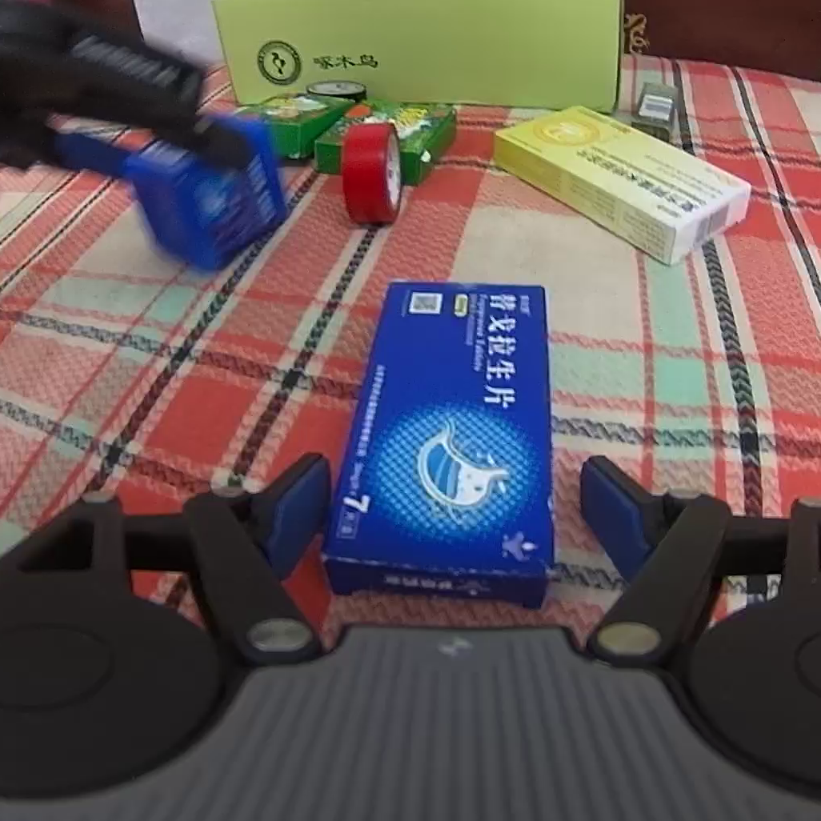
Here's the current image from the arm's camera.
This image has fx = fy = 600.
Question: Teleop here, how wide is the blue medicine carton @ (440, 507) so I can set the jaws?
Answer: 2.1 inches

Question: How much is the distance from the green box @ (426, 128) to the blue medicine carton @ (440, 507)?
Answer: 8.7 inches

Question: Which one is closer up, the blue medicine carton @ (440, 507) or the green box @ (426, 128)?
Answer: the blue medicine carton

